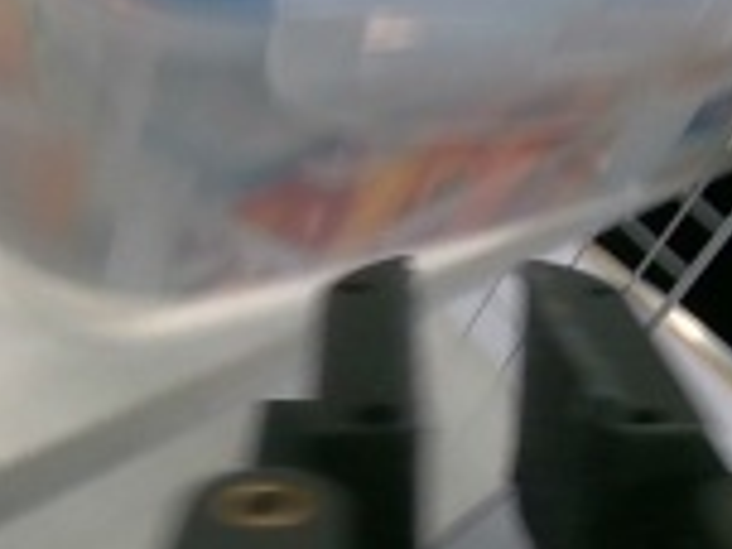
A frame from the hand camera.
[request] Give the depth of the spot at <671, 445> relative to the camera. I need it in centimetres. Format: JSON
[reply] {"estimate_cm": 8.6}
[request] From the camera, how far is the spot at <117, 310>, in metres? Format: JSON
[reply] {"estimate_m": 0.166}
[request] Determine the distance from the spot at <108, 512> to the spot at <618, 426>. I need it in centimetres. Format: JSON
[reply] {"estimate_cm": 30.1}
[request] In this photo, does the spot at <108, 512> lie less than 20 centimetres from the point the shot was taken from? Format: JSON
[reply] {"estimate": false}
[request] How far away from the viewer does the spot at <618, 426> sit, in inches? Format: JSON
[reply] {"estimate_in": 3.4}
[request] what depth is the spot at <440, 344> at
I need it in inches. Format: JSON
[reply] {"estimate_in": 19.4}
